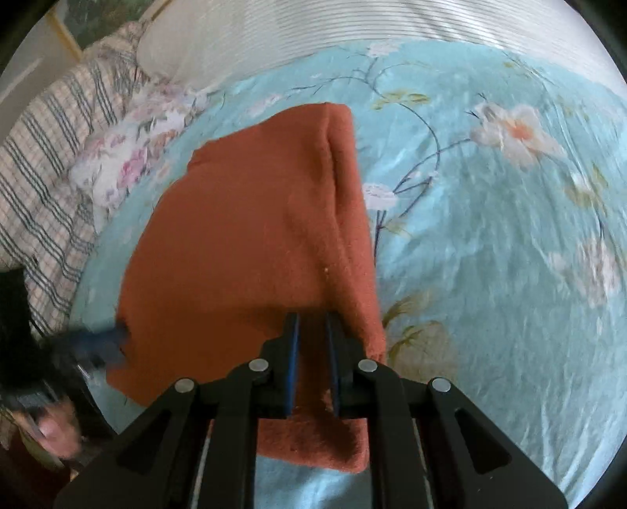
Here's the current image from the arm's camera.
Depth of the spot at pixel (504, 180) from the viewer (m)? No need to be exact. 0.14 metres, roughly.
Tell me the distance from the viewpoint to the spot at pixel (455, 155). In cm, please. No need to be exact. That's 17 centimetres.
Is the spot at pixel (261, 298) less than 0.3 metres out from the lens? Yes.
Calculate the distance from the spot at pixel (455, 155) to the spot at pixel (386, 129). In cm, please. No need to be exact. Best guess: 8 centimetres.
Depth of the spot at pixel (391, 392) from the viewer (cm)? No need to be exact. Roughly 6 centimetres.
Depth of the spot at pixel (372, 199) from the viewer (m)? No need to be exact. It's 0.18 metres away.
